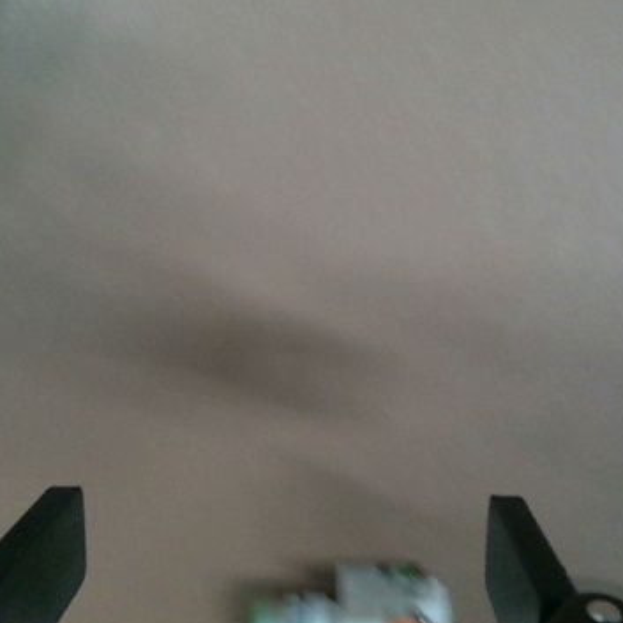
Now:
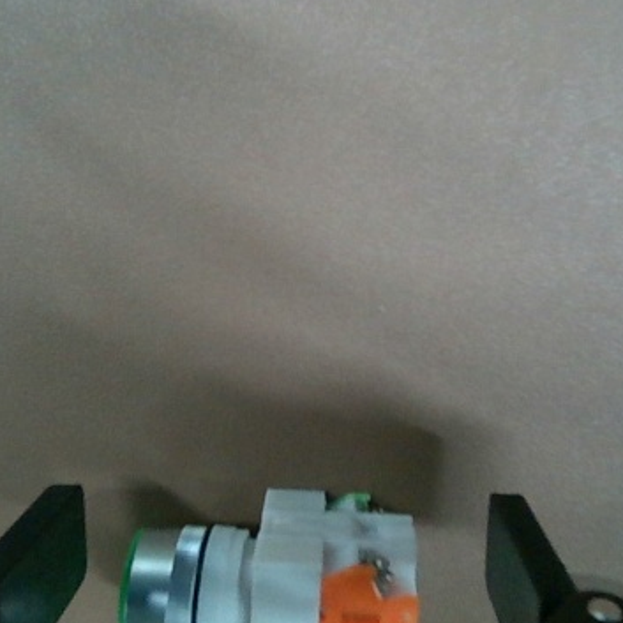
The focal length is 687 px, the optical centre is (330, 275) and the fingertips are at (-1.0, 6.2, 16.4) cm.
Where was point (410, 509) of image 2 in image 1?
[437, 568]
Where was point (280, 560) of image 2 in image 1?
[353, 615]
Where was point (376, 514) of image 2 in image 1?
[415, 578]
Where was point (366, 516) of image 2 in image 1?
[408, 580]
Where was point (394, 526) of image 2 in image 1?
[429, 586]
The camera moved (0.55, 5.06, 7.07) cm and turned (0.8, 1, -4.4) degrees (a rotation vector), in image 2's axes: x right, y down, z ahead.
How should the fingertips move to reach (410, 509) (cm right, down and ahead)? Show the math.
In image 1: (437, 568)
Lens distortion: small
Without the rotation = (437, 568) rotated by (-0.8, -1, 4.4) degrees = (402, 586)
Disparity in y = 586 - 509 = 77 px
Pixels from centre = 586 - 275 = 311 px
Depth = (focal length * move down - pixels from centre * move ahead) / disparity = (687 * 5.06 - 311 * 7.07) / 77 = (3476.22 - 2198.77) / 77 = 1277.45 / 77 = 16.6 cm
Right of the camera = (x - centre x) * depth / focal length = (410 - 330) * 16.6 / 687 = 1.9 cm
Down from the camera = (y - centre y) * depth / focal length = (509 - 275) * 16.6 / 687 = 5.7 cm
Offset = (right, down, depth) - fingertips = (1.9, 5.7, 16.6) - (-1.0, 6.2, 16.4) = (2.9, -0.5, 0.2) cm
Between the fingers? maybe
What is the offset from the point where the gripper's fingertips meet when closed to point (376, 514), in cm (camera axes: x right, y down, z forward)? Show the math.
In image 1: (415, 578)
Lens distortion: small
Without the rotation = (415, 578) rotated by (-0.8, -1, 4.4) degrees = (379, 594)
Disparity in y = 594 - 514 = 80 px
Pixels from centre = 594 - 275 = 319 px
Depth = (focal length * move down - pixels from centre * move ahead) / disparity = (687 * 5.06 - 319 * 7.07) / 80 = (3476.22 - 2255.33) / 80 = 1220.89 / 80 = 15.3 cm
Right of the camera = (x - centre x) * depth / focal length = (376 - 330) * 15.3 / 687 = 1.0 cm
Down from the camera = (y - centre y) * depth / focal length = (514 - 275) * 15.3 / 687 = 5.3 cm
Offset = (right, down, depth) - fingertips = (1.0, 5.3, 15.3) - (-1.0, 6.2, 16.4) = (2.0, -0.9, -1.1) cm
Between the fingers? maybe
